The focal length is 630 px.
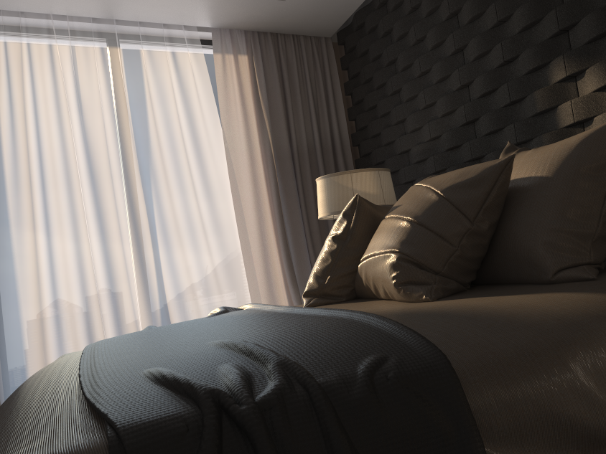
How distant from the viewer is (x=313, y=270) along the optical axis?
238 cm

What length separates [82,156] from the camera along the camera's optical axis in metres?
4.16

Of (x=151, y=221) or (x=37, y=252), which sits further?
(x=151, y=221)

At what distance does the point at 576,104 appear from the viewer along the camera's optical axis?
2478mm

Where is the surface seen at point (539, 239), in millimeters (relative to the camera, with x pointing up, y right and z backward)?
(-36, 673, -1737)

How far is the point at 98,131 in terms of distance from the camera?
4.11 meters

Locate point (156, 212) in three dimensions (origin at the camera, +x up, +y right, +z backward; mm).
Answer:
(96, -947, -4298)

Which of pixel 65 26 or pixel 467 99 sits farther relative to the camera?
pixel 65 26

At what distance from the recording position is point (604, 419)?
1.15 m

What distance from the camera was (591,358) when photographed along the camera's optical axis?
120cm

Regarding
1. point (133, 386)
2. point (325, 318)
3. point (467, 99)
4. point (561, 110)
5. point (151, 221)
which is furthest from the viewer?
point (151, 221)

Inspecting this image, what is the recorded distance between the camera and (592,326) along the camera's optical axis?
126cm

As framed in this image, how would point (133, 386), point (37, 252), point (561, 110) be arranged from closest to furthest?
point (133, 386) < point (561, 110) < point (37, 252)

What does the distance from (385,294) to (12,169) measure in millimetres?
2784

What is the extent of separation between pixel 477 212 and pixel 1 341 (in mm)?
3027

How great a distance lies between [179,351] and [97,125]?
3.00m

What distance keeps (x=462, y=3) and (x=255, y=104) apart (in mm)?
1837

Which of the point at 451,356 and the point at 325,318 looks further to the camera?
the point at 325,318

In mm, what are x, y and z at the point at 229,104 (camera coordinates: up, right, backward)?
(862, -509, -4519)

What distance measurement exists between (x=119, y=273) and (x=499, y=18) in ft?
8.80

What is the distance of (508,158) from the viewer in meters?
1.82

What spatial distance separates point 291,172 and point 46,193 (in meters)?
1.58

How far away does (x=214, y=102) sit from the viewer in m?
4.52
